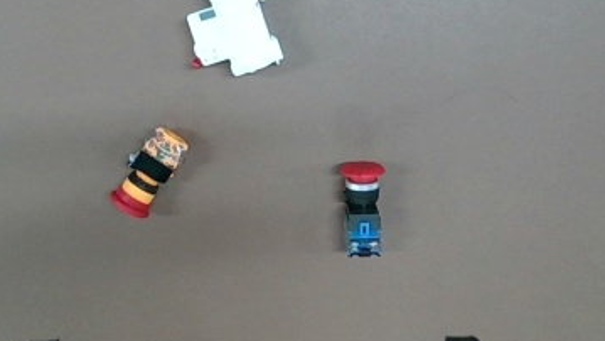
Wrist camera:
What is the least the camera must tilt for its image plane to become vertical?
Approx. 78°.
